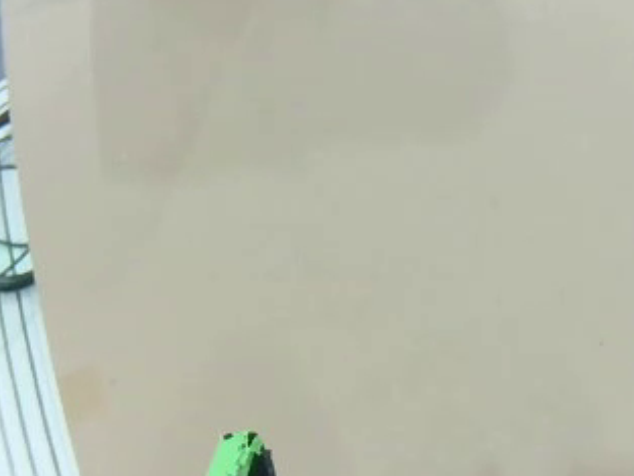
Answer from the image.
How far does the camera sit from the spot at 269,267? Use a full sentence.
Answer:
The spot at 269,267 appears at a camera distance of 21.8 in.
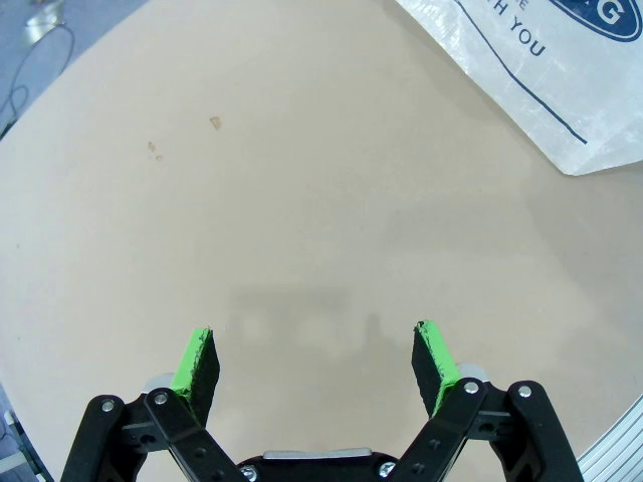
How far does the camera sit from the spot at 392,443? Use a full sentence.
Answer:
The spot at 392,443 appears at a camera distance of 9.5 in.
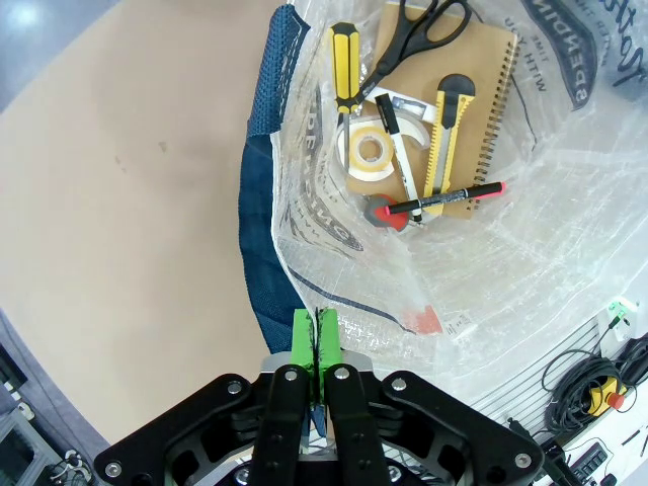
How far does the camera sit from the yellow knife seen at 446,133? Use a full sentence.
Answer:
The yellow knife seen at 446,133 appears at a camera distance of 13.1 in.
